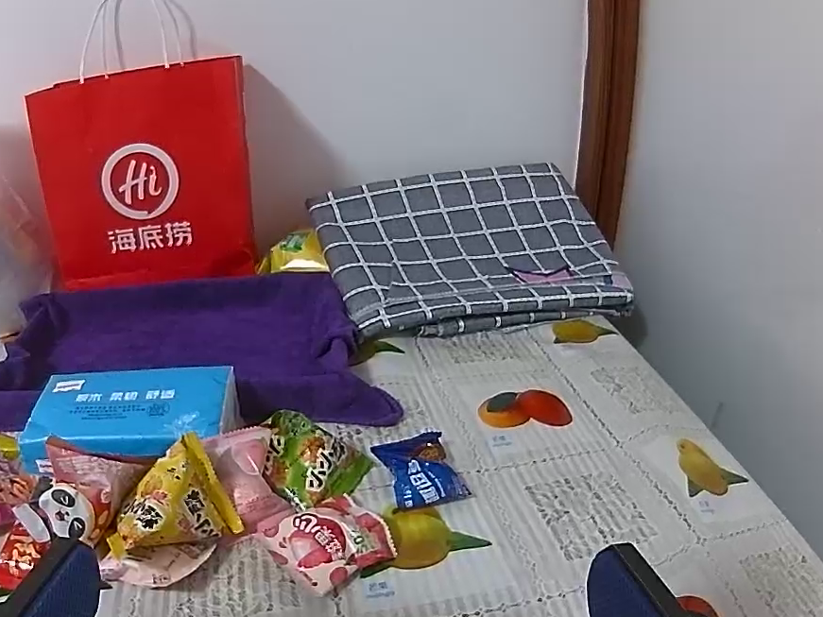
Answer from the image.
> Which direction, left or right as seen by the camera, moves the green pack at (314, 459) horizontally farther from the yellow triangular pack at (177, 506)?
Right
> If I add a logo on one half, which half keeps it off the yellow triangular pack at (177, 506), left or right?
Right
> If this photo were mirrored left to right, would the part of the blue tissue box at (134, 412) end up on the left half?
No
